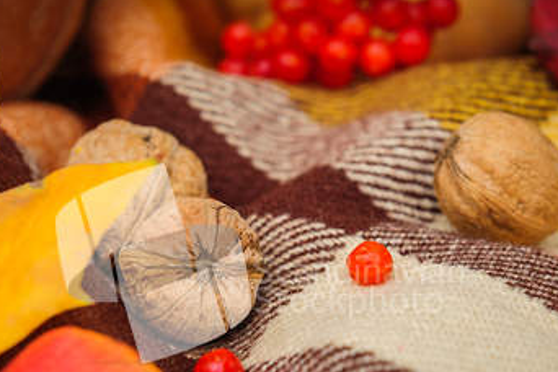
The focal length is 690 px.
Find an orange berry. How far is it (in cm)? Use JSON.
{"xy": [369, 263], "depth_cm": 17.6}
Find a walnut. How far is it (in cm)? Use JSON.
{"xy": [191, 271], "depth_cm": 17.4}
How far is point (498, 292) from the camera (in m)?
0.174
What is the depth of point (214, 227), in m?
0.178
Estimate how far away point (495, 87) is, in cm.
24.6
